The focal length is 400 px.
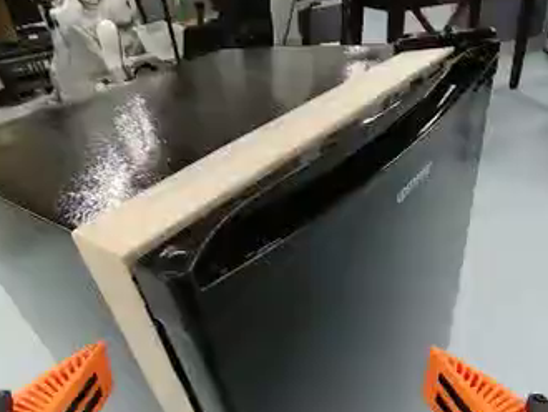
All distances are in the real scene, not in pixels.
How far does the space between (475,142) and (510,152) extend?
73.89 inches

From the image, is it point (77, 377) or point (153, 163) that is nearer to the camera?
point (77, 377)

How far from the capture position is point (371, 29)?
2.748 meters

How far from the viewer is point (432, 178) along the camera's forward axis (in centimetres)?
38.3

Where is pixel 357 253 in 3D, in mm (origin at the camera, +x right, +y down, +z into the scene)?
(62, 36, 288)

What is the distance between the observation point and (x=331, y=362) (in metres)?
0.297

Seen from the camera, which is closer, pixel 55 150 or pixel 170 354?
pixel 170 354

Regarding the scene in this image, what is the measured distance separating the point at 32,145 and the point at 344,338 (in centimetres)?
32.5

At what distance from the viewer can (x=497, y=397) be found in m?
0.133

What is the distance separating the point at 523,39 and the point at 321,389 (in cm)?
330.4

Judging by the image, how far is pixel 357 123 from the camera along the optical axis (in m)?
0.301

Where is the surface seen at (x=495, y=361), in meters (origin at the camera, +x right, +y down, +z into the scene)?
(0.577, 0.403, 0.975)

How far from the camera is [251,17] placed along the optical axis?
2546 mm

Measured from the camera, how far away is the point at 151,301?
0.619 ft

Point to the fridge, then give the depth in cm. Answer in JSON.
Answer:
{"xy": [341, 334], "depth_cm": 30.0}

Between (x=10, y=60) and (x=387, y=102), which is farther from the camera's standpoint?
(x=10, y=60)

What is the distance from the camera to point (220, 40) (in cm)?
276.9

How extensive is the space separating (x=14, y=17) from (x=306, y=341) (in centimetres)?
585.0
